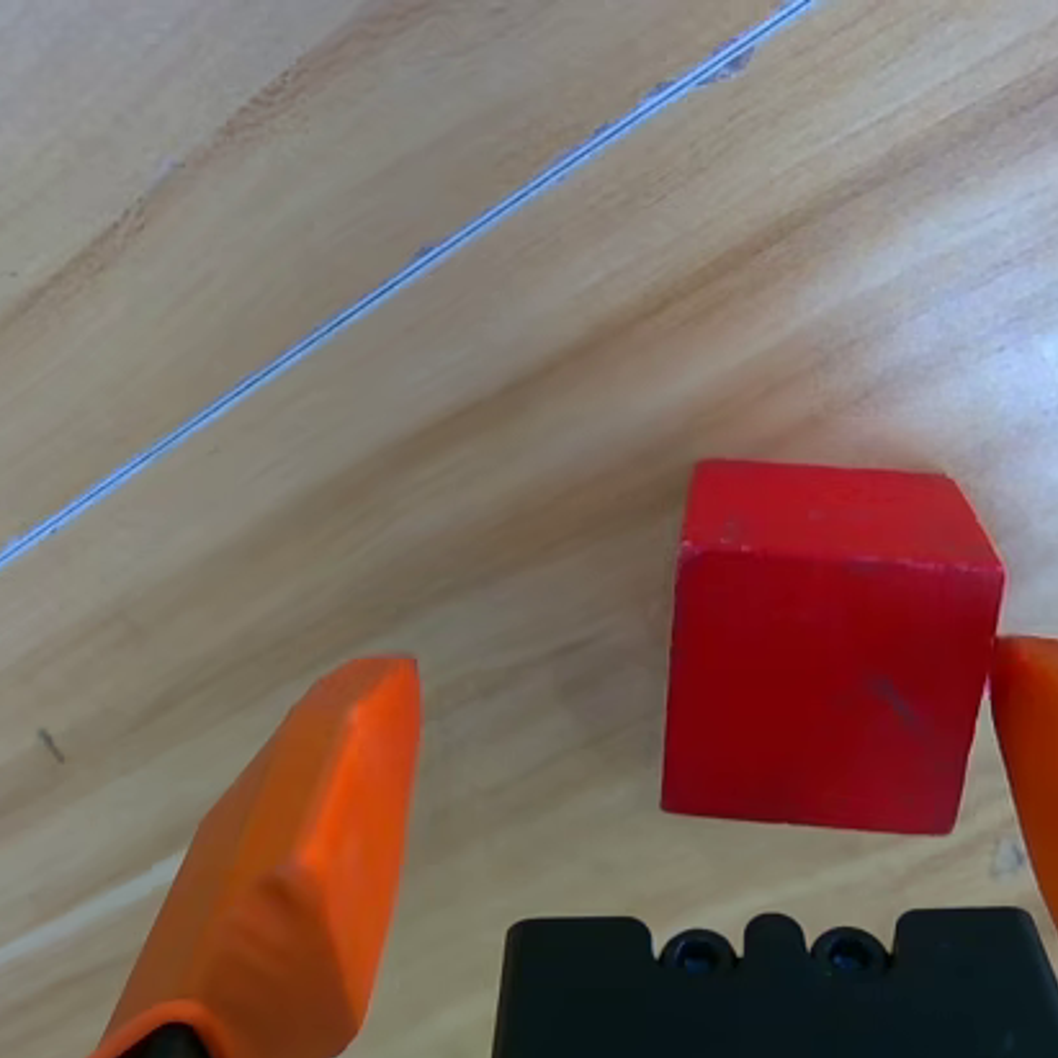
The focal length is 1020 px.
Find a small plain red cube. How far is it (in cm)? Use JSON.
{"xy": [837, 590], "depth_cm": 12.4}
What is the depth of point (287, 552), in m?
0.17
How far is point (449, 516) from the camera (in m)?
0.17
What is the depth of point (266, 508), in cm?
17.2
